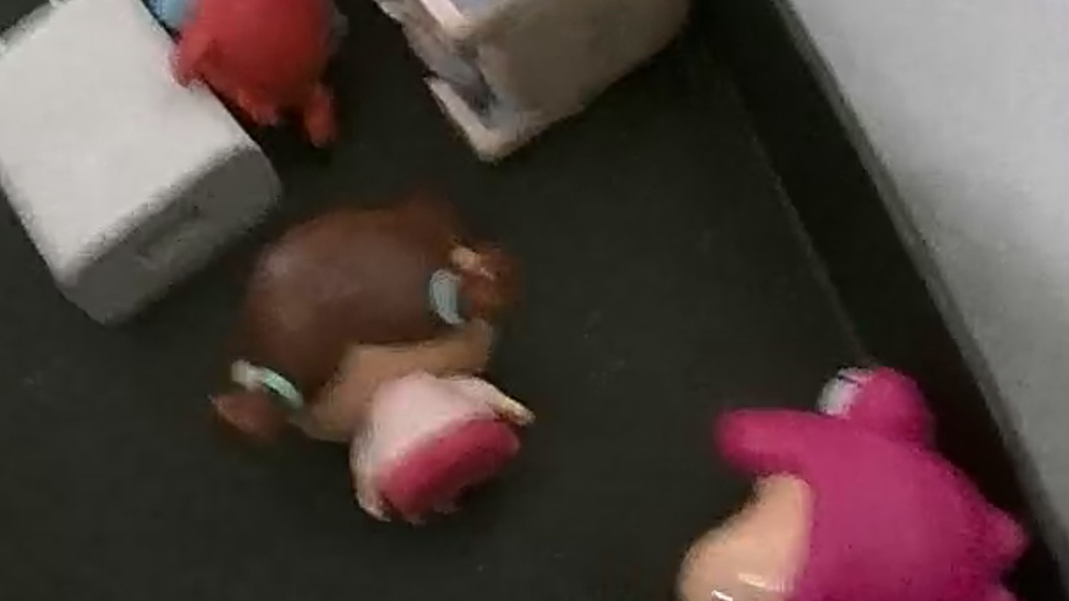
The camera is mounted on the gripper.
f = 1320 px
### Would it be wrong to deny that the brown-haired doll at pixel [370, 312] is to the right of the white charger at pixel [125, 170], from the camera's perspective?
yes

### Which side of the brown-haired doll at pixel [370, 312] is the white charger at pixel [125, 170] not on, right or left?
right

